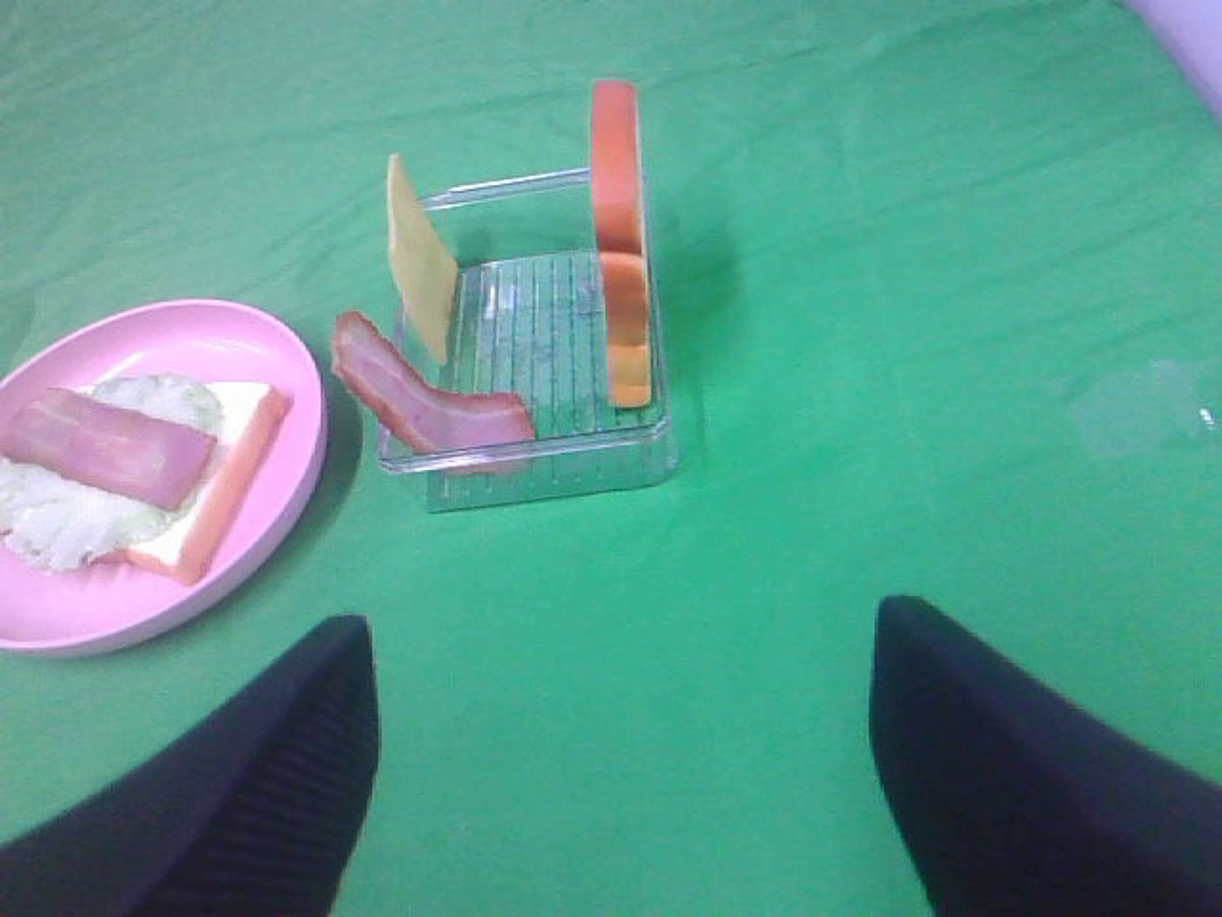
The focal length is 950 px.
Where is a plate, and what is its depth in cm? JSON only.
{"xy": [100, 606], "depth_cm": 44.7}
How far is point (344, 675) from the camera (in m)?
0.105
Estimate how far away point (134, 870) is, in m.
0.066
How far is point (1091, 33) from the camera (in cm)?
60.3
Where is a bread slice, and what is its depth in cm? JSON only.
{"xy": [180, 553], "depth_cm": 44.3}
